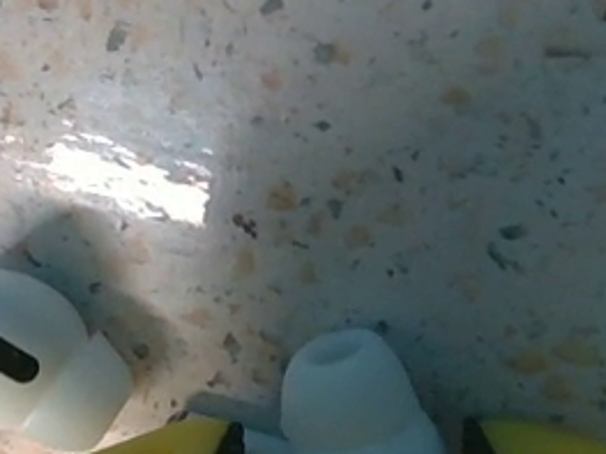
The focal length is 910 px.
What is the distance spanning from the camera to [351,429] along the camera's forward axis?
0.086m

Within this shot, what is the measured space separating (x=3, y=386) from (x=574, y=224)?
57mm

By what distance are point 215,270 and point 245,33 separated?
0.025 metres

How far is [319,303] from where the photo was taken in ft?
0.303

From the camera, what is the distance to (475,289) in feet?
0.285

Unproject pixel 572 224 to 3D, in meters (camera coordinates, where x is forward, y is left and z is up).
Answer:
(0.081, -0.024, 0.000)

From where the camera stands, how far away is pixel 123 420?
10.6 cm

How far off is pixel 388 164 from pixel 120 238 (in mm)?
30

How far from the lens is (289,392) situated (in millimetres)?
90

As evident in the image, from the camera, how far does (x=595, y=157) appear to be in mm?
78

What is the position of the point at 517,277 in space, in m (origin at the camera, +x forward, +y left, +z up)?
(0.085, -0.020, -0.005)

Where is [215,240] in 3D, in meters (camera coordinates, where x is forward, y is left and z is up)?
(0.093, 0.009, -0.001)

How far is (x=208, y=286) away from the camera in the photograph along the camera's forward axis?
0.313ft

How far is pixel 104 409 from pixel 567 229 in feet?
0.166

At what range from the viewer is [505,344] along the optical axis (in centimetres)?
8.8

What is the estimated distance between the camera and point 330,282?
0.091 meters
